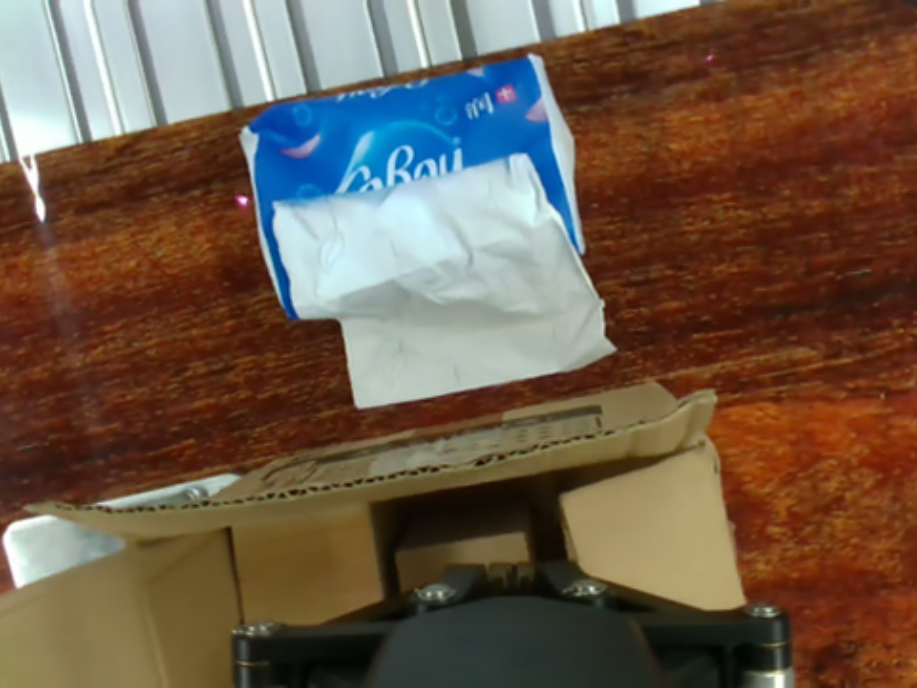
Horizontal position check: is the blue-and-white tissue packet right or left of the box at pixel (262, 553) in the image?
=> right
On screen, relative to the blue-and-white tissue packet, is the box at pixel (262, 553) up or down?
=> down
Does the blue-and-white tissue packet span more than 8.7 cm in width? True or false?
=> true
